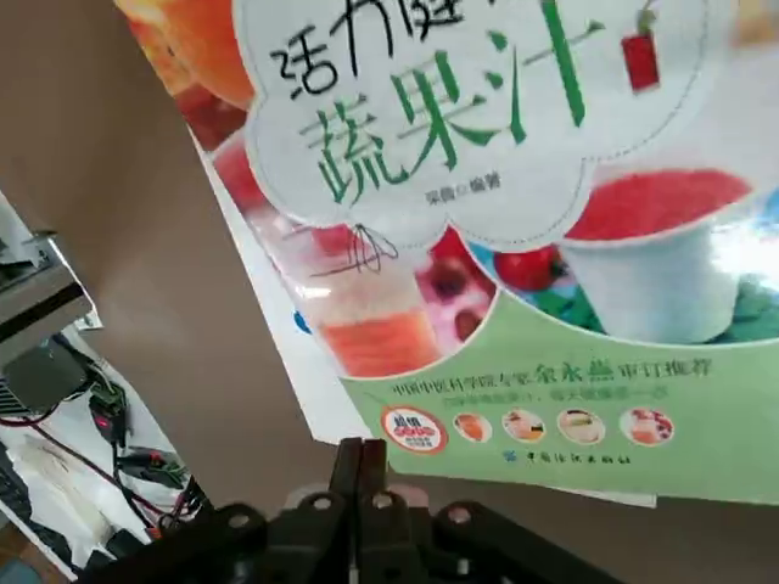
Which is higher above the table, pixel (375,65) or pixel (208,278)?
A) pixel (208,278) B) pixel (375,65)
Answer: B) pixel (375,65)
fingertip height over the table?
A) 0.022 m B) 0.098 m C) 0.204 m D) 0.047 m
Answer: B) 0.098 m
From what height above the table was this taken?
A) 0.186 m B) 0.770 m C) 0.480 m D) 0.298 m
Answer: A) 0.186 m
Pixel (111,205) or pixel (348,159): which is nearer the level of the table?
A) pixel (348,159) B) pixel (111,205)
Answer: B) pixel (111,205)
